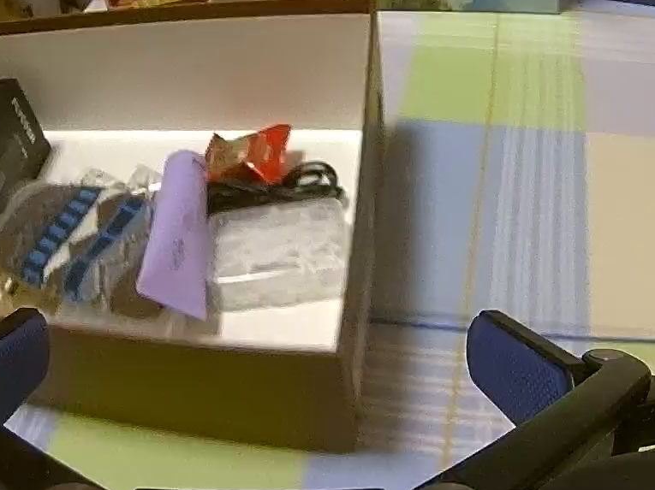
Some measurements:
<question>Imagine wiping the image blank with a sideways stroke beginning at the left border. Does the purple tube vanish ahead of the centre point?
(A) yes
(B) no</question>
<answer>A</answer>
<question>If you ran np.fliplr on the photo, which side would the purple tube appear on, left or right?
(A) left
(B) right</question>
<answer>B</answer>
